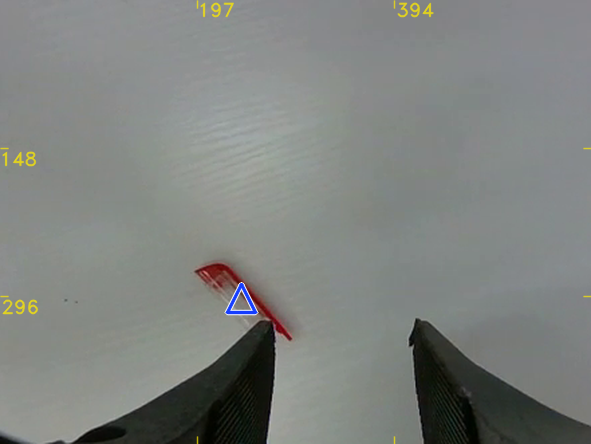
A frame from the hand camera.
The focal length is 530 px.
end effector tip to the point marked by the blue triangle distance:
9.8 cm
